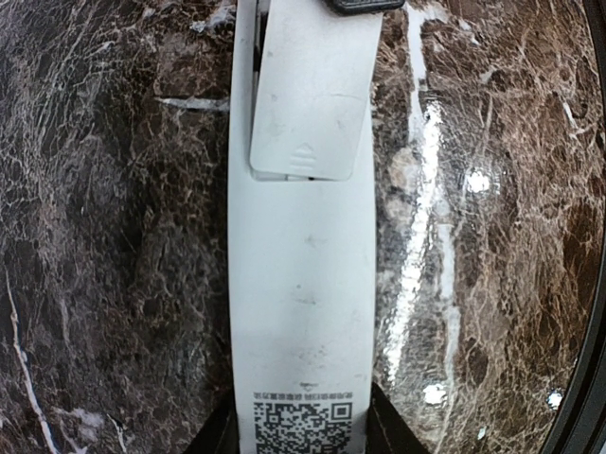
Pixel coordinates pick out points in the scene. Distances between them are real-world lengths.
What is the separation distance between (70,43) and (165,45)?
4.9 cm

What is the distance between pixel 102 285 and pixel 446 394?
4.89 inches

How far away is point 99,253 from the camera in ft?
0.318

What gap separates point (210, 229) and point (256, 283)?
0.099ft

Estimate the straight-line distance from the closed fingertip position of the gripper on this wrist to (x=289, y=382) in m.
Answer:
0.025

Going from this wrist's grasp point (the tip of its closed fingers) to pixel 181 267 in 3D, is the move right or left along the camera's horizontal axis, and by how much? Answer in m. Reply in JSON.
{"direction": "left", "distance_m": 0.038}

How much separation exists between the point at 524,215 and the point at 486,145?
0.028m

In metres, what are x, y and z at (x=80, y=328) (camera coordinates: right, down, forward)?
(-0.078, 0.037, 0.097)

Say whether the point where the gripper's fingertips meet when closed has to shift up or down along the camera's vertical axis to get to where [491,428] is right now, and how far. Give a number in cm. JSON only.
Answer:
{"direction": "down", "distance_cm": 2.4}

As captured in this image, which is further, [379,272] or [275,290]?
[379,272]

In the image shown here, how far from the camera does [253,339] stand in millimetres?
74

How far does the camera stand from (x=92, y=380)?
9.6 centimetres

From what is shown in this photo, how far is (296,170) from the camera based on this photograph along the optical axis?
0.073 m

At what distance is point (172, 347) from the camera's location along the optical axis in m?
0.096

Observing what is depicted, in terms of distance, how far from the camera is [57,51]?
0.099 metres

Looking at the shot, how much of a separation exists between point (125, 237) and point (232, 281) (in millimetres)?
47

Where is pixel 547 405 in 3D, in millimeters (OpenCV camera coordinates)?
(106, 74, 93)

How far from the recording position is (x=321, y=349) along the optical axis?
0.242 ft

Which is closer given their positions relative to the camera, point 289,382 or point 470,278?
point 289,382

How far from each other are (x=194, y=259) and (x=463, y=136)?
0.313ft

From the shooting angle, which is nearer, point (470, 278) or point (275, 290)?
point (275, 290)

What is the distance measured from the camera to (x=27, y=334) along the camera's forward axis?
0.097 metres

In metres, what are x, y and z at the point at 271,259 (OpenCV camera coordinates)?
(-0.005, 0.007, 0.074)

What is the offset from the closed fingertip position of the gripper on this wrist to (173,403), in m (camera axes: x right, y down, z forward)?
(-0.044, 0.007, 0.003)

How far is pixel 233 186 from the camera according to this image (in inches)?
2.97
